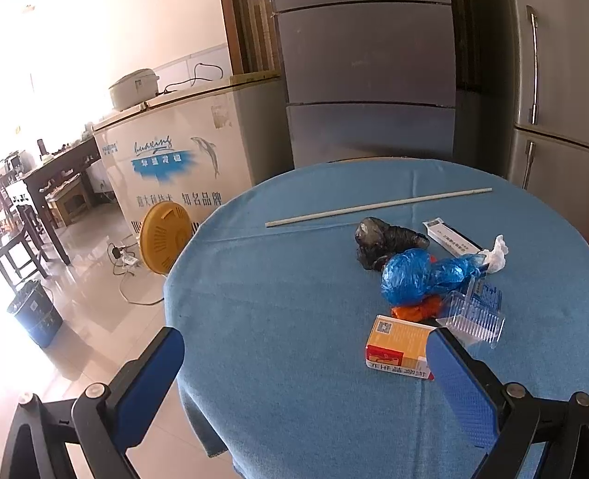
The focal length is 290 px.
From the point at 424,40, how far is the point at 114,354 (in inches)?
68.90

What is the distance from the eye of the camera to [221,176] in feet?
4.250

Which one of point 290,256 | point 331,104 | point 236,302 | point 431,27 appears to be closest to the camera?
point 236,302

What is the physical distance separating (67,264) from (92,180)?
1.305m

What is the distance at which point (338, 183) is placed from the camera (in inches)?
27.83

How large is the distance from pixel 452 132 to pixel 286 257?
715 millimetres

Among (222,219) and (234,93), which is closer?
(222,219)

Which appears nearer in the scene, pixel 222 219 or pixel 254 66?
pixel 222 219

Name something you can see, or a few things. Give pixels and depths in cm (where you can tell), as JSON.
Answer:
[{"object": "chest freezer", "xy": [177, 156], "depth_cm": 131.3}, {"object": "crumpled white tissue", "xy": [497, 254], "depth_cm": 32.2}, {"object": "dark bin", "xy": [36, 315]}, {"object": "small white carton", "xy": [450, 238], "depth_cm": 43.8}, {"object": "black bag", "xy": [383, 240], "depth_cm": 42.2}, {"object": "blue plastic bag", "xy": [420, 275], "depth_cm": 30.9}]

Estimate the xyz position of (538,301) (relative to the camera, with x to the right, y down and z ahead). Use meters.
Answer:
(0.373, 0.093, 0.311)

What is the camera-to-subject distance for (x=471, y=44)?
1.035 metres

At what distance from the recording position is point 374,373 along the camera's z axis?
0.296m

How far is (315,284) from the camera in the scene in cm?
43.4

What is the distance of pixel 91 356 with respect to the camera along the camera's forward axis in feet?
3.493

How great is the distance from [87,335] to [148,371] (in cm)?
160.4

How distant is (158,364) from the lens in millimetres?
84

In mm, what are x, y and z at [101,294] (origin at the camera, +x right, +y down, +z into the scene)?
(-1186, 325, 1434)

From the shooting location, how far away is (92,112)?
2095mm
